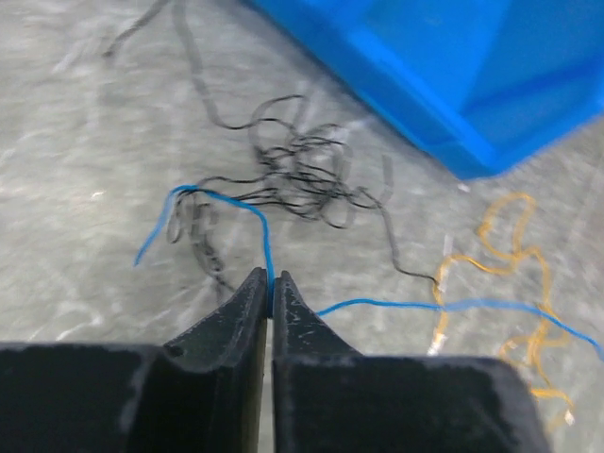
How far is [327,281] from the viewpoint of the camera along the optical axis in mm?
286

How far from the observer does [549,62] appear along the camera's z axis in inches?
10.93

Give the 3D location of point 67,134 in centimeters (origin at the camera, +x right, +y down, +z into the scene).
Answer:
(-13.1, -5.1, 22.2)

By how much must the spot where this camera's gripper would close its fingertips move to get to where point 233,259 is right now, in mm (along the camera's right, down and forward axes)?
(-33, 2, 110)

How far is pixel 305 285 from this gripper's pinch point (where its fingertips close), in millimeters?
131

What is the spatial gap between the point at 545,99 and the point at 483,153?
0.162 feet

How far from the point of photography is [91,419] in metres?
0.030

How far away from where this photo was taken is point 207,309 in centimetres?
25.1

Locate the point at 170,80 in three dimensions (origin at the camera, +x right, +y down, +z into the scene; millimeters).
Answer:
(-80, -89, 245)

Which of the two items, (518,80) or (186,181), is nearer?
(186,181)

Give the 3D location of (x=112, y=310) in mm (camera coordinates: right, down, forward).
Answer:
(-109, 48, 229)

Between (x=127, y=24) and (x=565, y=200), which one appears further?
(x=565, y=200)

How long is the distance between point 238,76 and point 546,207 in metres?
0.302

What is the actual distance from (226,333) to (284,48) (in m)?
0.240

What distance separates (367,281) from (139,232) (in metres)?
0.161

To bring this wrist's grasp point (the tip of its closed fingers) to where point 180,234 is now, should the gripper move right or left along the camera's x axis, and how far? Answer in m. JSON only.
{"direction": "left", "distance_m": 0.063}

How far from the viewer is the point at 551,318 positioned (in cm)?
37.8

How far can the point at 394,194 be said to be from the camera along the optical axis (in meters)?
0.310

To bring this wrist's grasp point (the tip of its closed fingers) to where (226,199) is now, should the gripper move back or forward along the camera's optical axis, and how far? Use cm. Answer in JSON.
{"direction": "forward", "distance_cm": 10.9}

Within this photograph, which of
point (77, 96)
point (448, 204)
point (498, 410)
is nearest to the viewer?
point (498, 410)

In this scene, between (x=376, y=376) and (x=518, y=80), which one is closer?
(x=376, y=376)

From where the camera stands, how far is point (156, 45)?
242 millimetres

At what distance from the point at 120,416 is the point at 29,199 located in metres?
0.228

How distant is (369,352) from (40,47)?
0.282 meters

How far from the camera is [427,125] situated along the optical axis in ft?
0.875

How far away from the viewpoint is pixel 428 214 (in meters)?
0.324

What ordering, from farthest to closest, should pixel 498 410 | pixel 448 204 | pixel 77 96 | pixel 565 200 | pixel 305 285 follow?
1. pixel 565 200
2. pixel 448 204
3. pixel 305 285
4. pixel 77 96
5. pixel 498 410
